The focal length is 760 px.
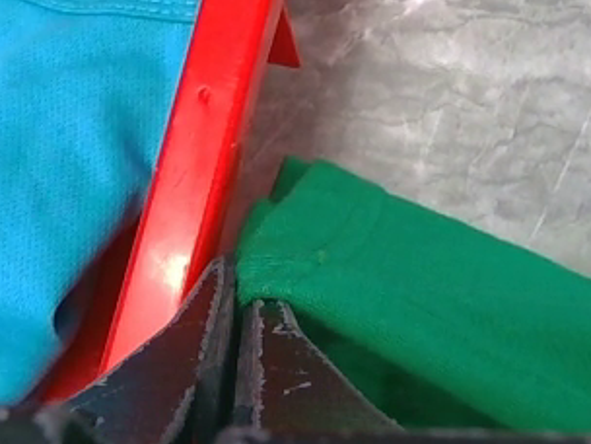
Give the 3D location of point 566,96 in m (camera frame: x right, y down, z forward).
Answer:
(0.076, -0.035, 0.214)

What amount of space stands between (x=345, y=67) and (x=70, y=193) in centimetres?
8.8

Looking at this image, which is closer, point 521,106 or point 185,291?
point 185,291

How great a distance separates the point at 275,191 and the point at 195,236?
0.075m

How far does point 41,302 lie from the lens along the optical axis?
18.0cm

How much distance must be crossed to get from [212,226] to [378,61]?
0.103 m

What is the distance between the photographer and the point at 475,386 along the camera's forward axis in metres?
0.180

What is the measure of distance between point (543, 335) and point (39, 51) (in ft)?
0.506

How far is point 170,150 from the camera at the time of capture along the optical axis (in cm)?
14.4

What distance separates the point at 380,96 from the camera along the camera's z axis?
0.727 feet

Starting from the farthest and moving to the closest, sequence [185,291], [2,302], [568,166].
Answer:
[568,166] > [2,302] > [185,291]

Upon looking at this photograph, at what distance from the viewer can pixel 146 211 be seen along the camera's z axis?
0.143 m

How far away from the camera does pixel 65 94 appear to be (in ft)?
0.668

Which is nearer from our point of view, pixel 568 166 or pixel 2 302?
pixel 2 302

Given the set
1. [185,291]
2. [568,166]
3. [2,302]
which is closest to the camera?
[185,291]

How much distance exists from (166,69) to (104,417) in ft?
0.474

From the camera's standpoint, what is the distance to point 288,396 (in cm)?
8.5

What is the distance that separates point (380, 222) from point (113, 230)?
0.224ft

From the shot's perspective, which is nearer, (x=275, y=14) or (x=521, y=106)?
(x=275, y=14)

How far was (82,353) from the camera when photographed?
21.1cm

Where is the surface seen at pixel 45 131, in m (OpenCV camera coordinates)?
(-0.066, -0.024, 0.199)

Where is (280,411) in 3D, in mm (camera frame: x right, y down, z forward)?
(-2, 20, 80)

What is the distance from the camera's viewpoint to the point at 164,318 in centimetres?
13.7
